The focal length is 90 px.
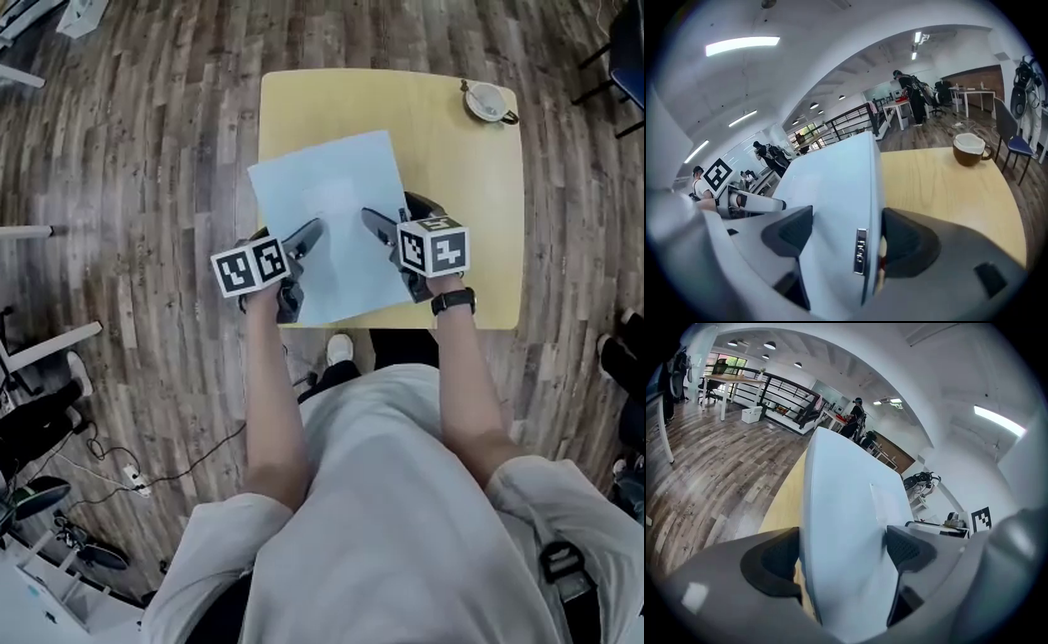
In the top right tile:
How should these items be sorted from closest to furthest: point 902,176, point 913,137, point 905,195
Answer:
point 905,195 < point 902,176 < point 913,137

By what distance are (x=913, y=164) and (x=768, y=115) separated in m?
6.142

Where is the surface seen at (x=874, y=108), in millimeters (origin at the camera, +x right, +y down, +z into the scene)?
(678, -1336, 2164)

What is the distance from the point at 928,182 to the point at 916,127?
2710mm

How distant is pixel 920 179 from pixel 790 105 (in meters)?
4.635

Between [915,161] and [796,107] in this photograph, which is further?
[796,107]

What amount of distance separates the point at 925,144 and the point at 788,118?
5.376 meters

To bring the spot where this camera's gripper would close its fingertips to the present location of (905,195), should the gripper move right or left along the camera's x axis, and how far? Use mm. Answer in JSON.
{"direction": "right", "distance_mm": 163}

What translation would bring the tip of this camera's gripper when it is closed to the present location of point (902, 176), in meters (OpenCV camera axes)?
(0.182, -0.005, 0.167)

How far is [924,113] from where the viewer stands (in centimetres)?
236.6

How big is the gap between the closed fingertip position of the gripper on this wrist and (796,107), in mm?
4454

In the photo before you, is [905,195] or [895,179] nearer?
[905,195]

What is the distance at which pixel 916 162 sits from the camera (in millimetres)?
285

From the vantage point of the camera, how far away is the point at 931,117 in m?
2.278

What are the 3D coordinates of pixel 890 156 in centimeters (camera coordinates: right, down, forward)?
(18.3, -2.1, 38.0)

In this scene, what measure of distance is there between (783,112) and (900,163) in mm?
5219

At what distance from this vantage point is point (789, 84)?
2.605 metres

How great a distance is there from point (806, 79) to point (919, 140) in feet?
11.415

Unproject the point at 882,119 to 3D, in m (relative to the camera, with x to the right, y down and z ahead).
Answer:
(1.251, -1.507, 3.107)

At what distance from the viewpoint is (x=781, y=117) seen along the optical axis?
4.023m

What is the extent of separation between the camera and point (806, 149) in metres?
4.026

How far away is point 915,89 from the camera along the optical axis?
169.4 centimetres

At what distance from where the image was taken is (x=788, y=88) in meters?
2.756

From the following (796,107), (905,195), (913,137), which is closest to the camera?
(905,195)

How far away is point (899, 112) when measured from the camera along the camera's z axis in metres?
2.115
